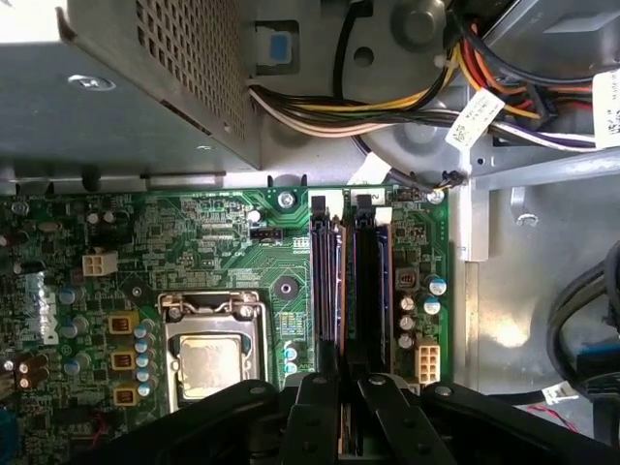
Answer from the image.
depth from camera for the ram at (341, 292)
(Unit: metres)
Approximately 0.165m
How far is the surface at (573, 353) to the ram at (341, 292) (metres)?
Approximately 0.139m
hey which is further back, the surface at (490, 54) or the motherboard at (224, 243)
The motherboard at (224, 243)
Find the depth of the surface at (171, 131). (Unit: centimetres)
Approximately 9.5cm
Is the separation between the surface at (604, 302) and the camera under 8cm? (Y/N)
N
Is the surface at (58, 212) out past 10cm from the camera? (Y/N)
Y
